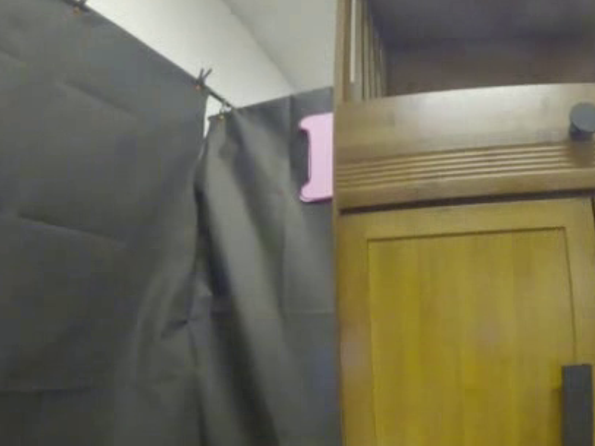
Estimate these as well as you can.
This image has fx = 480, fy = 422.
**Question:** Which lies at a shorter distance from the camera: the wooden shoe cabinet @ (572, 347) or the point at (57, 265)?
**Answer:** the wooden shoe cabinet @ (572, 347)

**Question:** Is the point at (277, 326) or is the point at (459, 133) the farther one from the camera?
**Answer:** the point at (277, 326)

**Question:** Tell me the distance from the viewpoint to the point at (487, 442).
**Answer:** ~39.9 cm

